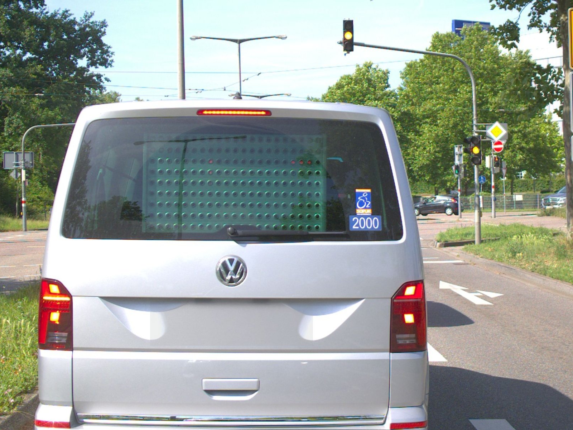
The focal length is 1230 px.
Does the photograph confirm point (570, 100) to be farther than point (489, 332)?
Yes

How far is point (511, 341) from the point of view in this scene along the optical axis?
13011 millimetres

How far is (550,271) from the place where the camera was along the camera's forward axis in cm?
2214

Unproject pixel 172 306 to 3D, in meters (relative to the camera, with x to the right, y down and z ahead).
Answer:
(-0.50, 0.40, 5.38)

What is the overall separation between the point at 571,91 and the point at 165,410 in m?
23.0

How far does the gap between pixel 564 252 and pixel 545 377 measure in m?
16.9

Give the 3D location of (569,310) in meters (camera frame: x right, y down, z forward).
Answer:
(3.86, 1.29, 16.71)

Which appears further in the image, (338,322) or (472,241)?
(472,241)

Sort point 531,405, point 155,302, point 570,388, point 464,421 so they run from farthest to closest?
point 570,388, point 531,405, point 464,421, point 155,302

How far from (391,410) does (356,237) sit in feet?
2.54

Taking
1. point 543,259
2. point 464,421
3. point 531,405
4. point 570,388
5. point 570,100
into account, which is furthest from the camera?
point 570,100

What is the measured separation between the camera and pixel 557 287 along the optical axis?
20.5 metres

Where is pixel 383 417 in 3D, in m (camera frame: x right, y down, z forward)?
(0.42, 0.89, 5.39)

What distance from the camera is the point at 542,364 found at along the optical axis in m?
11.2

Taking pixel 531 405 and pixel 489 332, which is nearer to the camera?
pixel 531 405

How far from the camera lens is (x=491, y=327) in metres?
14.3

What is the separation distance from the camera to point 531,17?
89.5ft

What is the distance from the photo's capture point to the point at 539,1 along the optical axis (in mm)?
29369

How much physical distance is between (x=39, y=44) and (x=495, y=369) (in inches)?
2758

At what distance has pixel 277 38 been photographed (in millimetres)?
67747

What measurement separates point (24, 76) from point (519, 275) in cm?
5715

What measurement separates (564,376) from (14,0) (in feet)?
236

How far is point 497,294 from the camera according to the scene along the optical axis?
19.4 m
